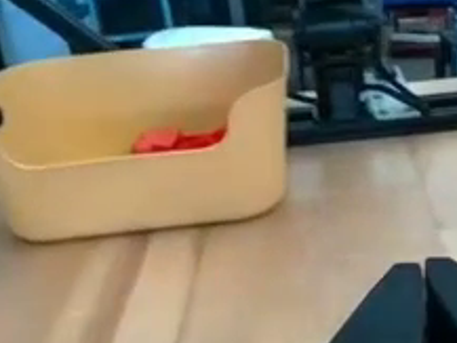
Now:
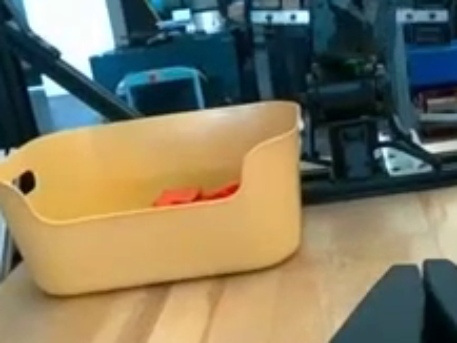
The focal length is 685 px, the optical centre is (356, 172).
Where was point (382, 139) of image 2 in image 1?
[369, 82]
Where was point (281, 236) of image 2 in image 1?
[266, 187]
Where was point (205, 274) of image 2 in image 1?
[187, 223]
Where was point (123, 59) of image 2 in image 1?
out of view
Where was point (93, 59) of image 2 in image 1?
out of view
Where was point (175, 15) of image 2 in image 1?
out of view
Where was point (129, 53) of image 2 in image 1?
out of view
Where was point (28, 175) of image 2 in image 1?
out of view
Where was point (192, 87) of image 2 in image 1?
out of view
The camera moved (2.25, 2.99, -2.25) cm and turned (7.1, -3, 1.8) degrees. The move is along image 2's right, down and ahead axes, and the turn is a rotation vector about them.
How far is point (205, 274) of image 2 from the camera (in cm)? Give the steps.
In image 1: (187, 223)
Lens distortion: small
With the camera's turn undone = (187, 223) rotated by (-7.1, 3, -1.8) degrees = (225, 313)
Parallax in y = 313 - 274 = 39 px
Pixels from centre = 313 - 172 = 141 px
Depth = (focal length × move down - pixels from centre × move ahead) / parallax = (685 × 2.99 - 141 × (-2.25)) / 39 = (2048.15 - (-317.25)) / 39 = 2365.4 / 39 = 60.7 cm
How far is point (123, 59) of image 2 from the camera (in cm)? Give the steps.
In image 1: out of view, so can't triangulate
Depth by eye ≈ 287.8 cm
